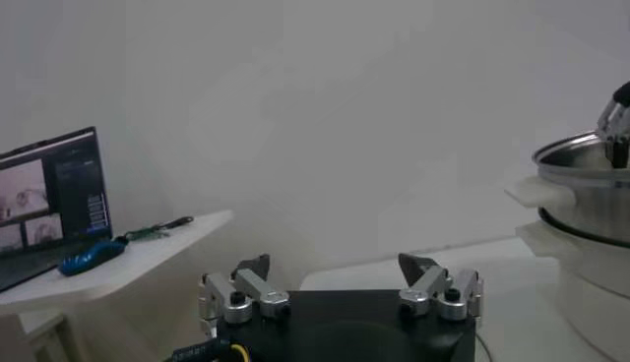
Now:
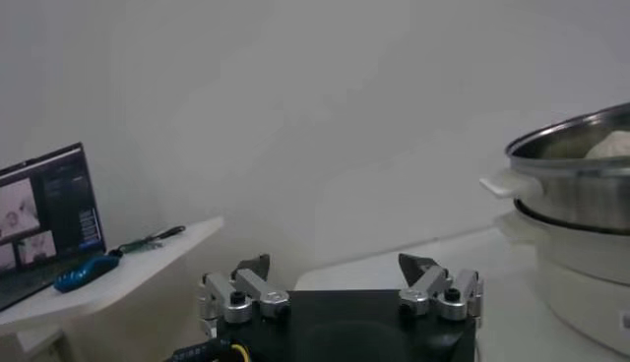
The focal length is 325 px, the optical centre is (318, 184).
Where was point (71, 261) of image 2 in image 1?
[77, 245]
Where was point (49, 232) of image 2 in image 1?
[57, 215]
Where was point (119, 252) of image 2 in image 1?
[125, 239]
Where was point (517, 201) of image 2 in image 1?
[542, 211]
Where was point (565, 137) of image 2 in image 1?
[598, 148]
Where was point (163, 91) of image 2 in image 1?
[179, 80]
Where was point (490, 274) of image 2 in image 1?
[505, 287]
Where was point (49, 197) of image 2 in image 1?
[59, 179]
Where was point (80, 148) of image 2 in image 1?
[93, 131]
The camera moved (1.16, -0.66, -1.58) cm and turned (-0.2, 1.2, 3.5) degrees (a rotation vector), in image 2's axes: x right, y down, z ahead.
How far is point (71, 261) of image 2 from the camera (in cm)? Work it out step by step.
Same point in image 1: (77, 245)
Lens distortion: small
Without the rotation = (77, 245) rotated by (0.2, -1.2, -3.5) degrees = (71, 260)
Disparity in y = 260 - 261 = -1 px, too small to triangulate
Depth by eye ≈ 69.4 cm
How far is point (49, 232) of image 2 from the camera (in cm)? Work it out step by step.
Same point in image 1: (57, 215)
Lens distortion: small
Without the rotation = (57, 215) rotated by (0.2, -1.2, -3.5) degrees = (48, 231)
Disparity in x = 48 - 49 = -1 px, too small to triangulate
Depth by eye ≈ 71.6 cm
